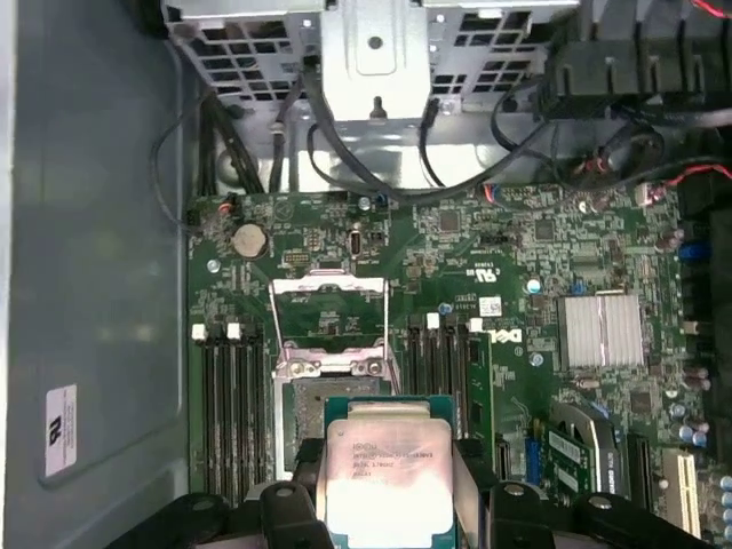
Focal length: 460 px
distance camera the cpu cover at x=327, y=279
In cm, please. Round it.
23 cm
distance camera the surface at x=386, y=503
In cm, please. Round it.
15 cm
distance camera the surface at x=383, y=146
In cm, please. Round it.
30 cm
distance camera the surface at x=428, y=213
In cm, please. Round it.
28 cm
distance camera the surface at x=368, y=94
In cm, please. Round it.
20 cm
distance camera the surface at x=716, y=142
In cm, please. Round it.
26 cm
